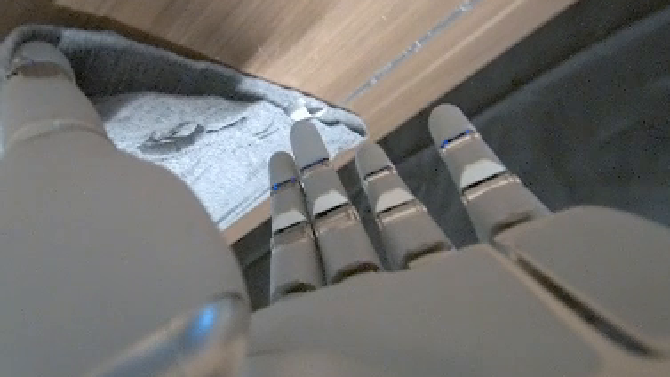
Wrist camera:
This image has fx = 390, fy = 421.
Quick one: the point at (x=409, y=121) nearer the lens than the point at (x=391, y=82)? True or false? False
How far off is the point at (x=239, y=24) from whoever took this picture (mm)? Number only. 183
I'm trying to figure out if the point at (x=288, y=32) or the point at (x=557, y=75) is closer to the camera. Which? point at (x=288, y=32)
